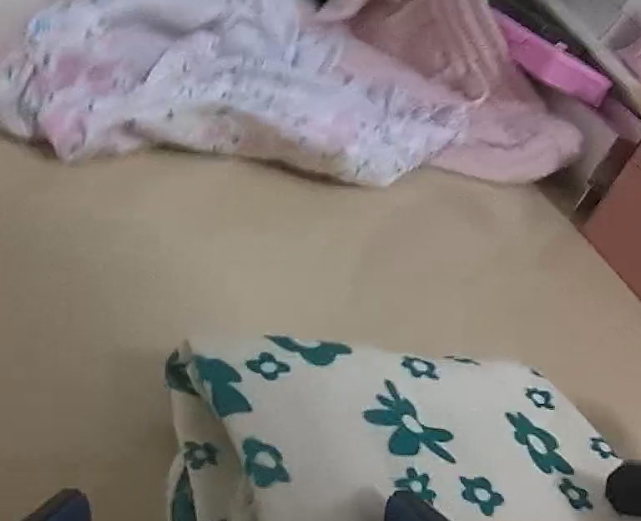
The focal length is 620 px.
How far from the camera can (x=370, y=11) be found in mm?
702

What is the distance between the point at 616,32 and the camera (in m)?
0.70

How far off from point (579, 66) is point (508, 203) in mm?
230

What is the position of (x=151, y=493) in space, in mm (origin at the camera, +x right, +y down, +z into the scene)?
(-52, 72, 178)

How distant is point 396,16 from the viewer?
2.272 feet

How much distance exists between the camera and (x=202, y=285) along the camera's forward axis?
0.27 metres

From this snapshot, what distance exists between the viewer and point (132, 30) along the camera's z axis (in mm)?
340

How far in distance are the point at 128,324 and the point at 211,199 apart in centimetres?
11.4

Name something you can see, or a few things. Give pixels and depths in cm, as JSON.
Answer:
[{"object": "crumpled pink-and-white floral garment", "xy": [206, 84], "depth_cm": 35.2}]

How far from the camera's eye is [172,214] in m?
0.30

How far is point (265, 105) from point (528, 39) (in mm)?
418

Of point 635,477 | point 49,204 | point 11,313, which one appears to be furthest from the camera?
point 49,204

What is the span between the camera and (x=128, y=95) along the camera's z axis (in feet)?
1.06

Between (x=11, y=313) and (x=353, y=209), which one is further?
(x=353, y=209)

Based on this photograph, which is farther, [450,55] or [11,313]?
[450,55]

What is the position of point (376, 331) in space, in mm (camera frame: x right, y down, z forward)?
(28, 34, 299)

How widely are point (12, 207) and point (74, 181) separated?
0.04 metres

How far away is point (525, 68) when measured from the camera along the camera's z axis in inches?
25.70
